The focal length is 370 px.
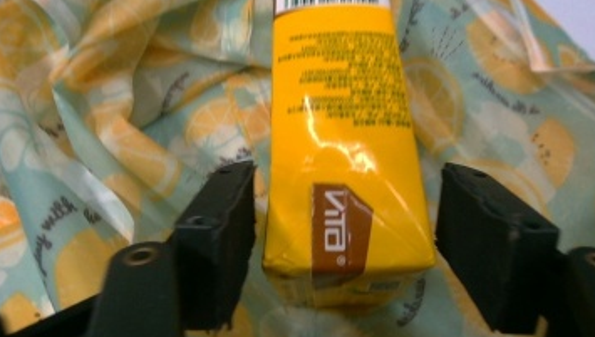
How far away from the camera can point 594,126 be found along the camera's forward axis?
144 millimetres

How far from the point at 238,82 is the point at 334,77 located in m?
0.09

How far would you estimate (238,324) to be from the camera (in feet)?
0.39

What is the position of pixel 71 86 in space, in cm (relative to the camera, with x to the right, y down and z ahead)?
(-8.5, -3.1, 13.9)

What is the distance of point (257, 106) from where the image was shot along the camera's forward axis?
0.581ft

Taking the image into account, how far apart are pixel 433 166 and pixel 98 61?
0.14 metres

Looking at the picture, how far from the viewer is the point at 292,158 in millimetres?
95

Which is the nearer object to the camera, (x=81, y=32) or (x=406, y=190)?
(x=406, y=190)

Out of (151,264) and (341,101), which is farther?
(341,101)

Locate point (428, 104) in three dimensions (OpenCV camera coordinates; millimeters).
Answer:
(58, -28, 158)

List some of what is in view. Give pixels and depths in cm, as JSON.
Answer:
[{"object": "lemon-print bag", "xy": [108, 111], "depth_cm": 13.7}, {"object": "yellow carton", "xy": [342, 136], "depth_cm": 9.5}]

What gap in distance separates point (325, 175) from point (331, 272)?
2.3cm

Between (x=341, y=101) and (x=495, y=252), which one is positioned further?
(x=341, y=101)

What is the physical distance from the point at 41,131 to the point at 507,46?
19.0 centimetres

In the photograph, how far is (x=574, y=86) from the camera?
0.15 m

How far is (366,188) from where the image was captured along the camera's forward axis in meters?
0.09

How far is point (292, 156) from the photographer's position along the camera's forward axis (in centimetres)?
9.5

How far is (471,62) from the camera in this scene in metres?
0.15
